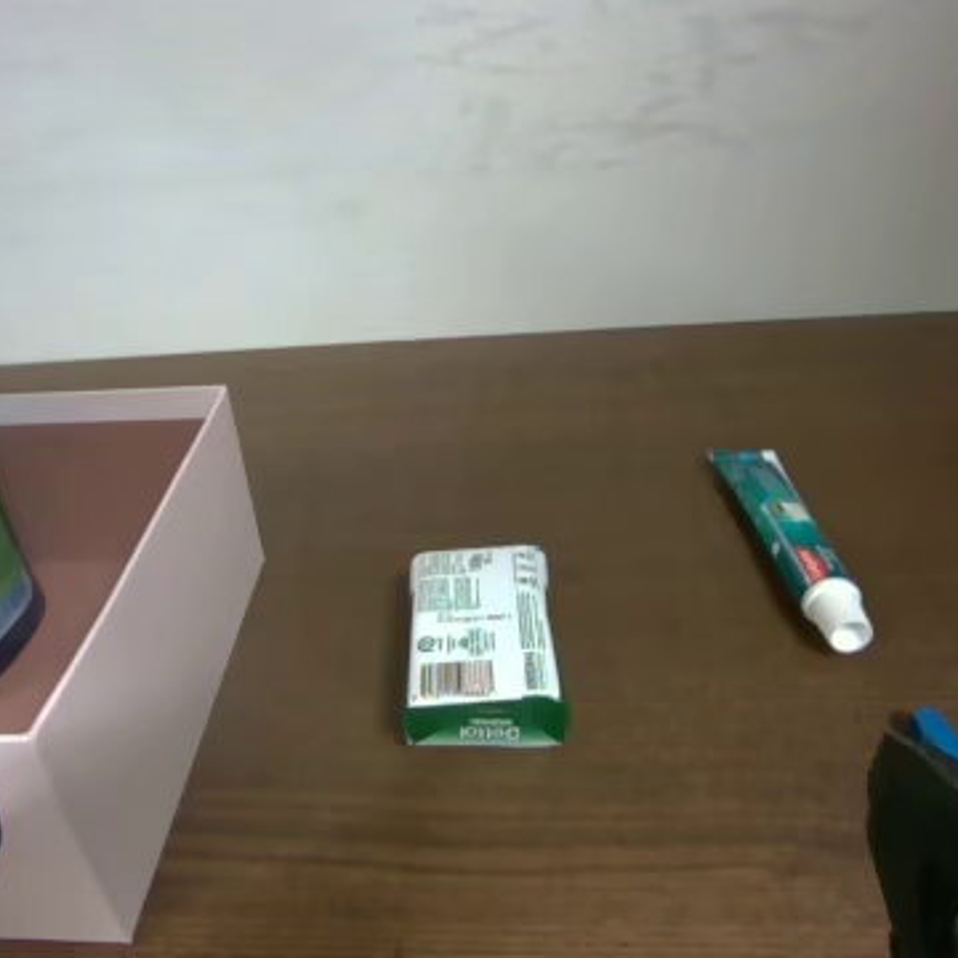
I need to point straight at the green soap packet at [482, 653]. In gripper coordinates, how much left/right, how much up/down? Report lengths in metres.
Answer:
The gripper should go 0.026 metres to the right and 0.114 metres down.
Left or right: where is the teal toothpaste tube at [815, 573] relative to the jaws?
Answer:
The teal toothpaste tube at [815, 573]? right.
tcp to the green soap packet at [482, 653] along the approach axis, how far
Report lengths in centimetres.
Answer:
18.2 centimetres forward.
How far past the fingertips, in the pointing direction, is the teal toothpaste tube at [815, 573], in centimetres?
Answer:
22.4 centimetres or so.
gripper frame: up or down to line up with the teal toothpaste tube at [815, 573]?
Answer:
It's down.
